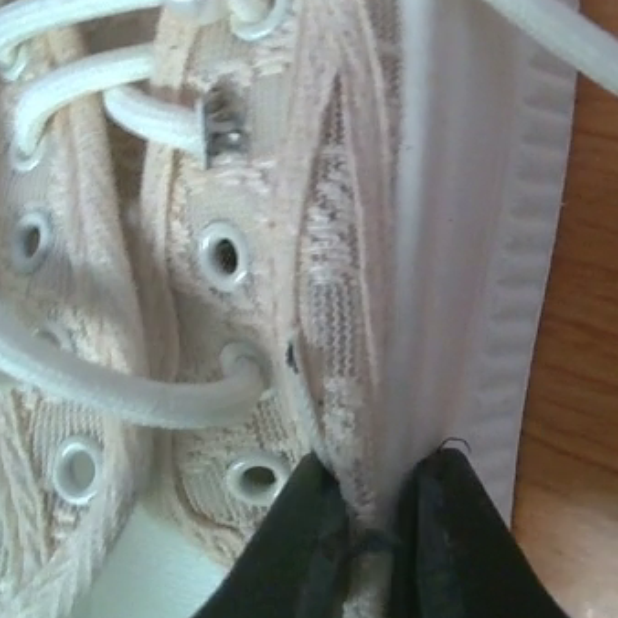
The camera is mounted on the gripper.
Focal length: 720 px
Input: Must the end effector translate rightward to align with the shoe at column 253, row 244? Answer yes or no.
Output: no
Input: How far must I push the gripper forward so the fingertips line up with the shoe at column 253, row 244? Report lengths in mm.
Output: roughly 6 mm
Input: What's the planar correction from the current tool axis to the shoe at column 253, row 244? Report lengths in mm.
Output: 15 mm to the left / 33 mm up
